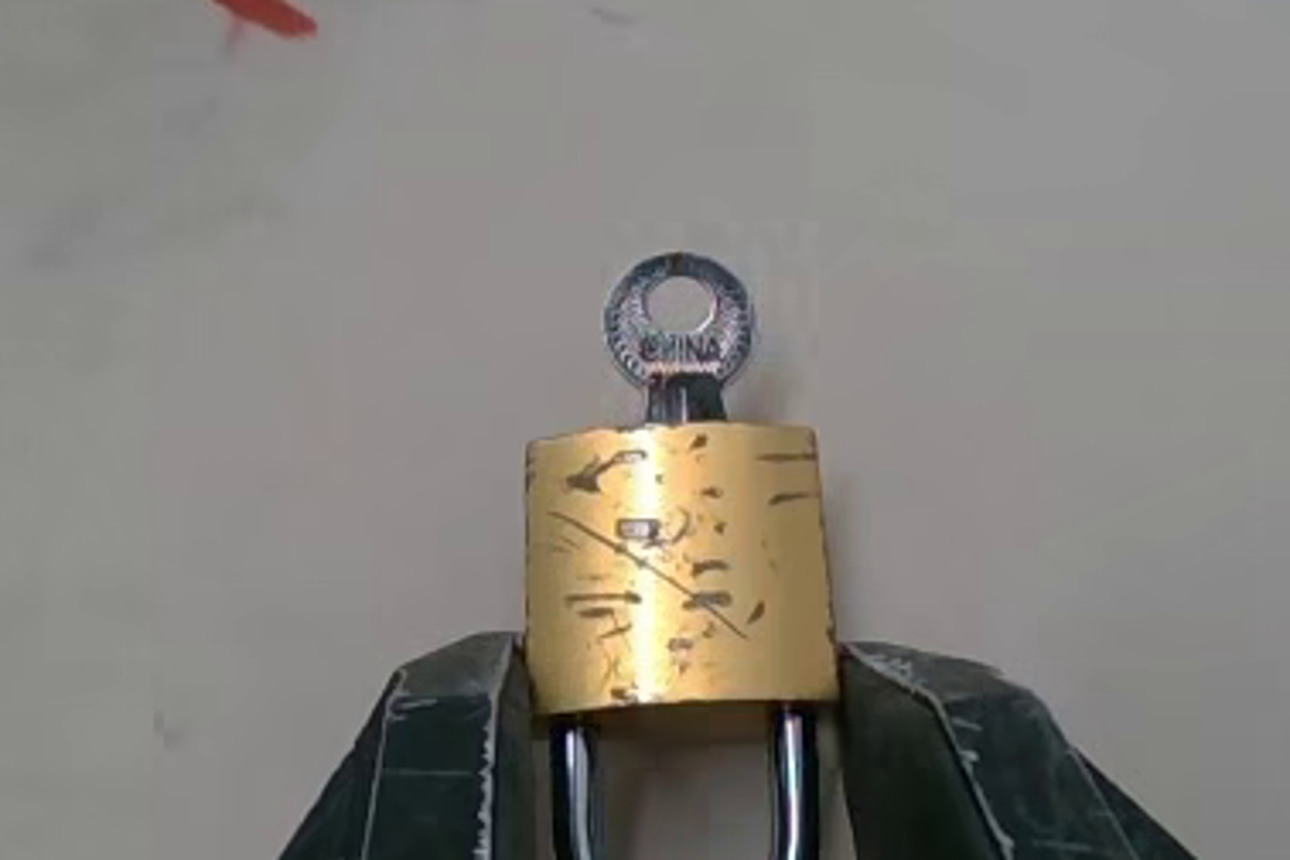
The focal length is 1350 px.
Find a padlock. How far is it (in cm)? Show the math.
Position in the image: (674, 534)
Edges: (527, 612), (830, 612)
Size in pixels = 830 - 527 = 303 px
True size ≈ 2.3 cm
Depth = focal length · true size / size in pixels = 1350 · 2.3 / 303 = 10.2 cm
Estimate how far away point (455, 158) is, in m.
0.132
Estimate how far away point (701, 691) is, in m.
0.097
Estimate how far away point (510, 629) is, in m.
0.112
